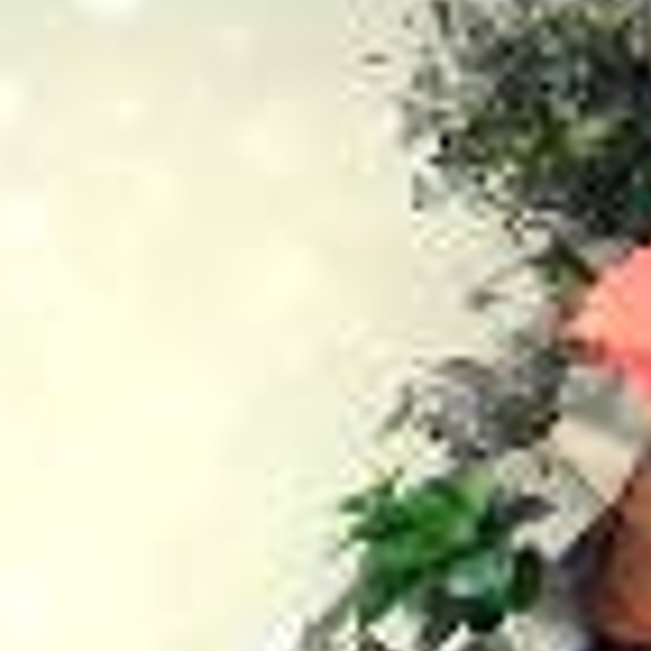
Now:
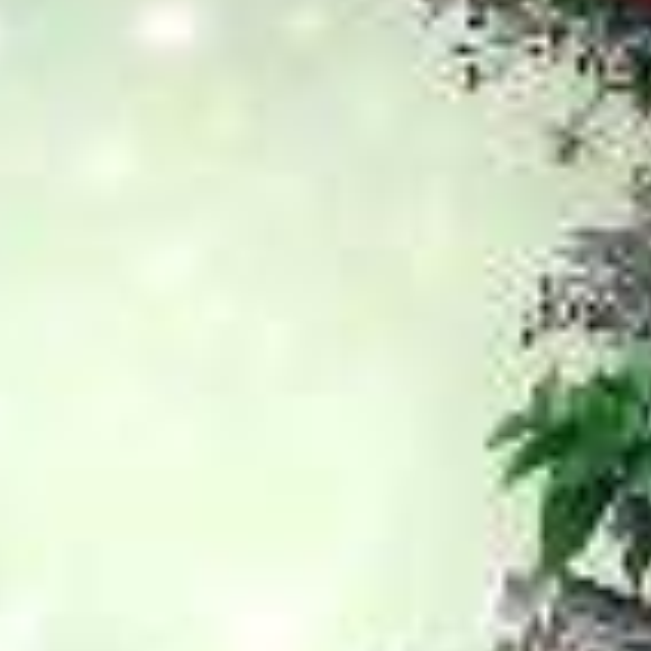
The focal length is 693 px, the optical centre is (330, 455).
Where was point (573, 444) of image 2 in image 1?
[403, 535]
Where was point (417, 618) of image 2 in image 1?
[181, 632]
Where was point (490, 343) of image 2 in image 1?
[338, 417]
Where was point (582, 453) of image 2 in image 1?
[409, 544]
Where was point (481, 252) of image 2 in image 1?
[358, 338]
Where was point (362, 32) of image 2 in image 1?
[328, 116]
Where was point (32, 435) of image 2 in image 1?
out of view
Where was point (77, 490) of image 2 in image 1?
out of view
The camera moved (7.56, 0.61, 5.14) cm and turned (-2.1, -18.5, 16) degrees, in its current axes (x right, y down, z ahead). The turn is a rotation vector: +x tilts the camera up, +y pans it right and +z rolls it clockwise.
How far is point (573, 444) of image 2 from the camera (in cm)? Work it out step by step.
In image 1: (403, 535)
Lens distortion: too large to triangulate
Depth by eye ≈ 44.8 cm
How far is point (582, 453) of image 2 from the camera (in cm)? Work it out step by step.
In image 1: (409, 544)
Lens distortion: too large to triangulate
Depth by eye ≈ 43.4 cm
